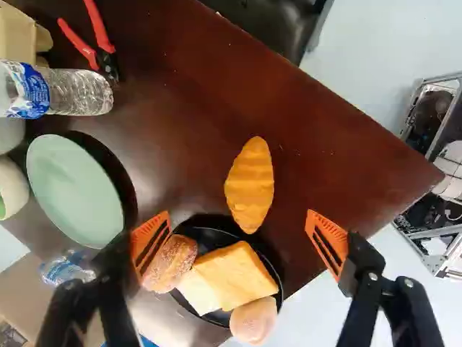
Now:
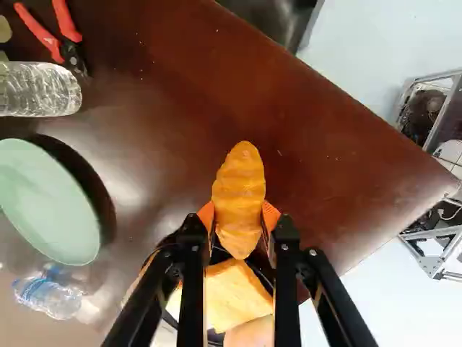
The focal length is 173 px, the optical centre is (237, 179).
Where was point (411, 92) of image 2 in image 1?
[420, 93]
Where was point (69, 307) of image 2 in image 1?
hidden
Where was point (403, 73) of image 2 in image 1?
[412, 74]
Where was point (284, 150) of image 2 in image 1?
[286, 145]
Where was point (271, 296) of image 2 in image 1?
[274, 278]
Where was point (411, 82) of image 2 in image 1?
[420, 82]
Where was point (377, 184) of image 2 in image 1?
[368, 177]
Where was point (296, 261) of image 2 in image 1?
on the gripper
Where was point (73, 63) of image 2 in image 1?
[108, 70]
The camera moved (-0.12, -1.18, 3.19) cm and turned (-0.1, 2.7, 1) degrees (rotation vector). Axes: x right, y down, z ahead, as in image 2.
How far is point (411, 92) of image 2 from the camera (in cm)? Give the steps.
Same point in image 1: (420, 93)
Lens distortion: too large to triangulate
Depth by eye ≈ 67.4 cm
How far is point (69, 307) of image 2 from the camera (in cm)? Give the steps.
Same point in image 1: hidden, so can't triangulate
Depth by eye ≈ 37.2 cm
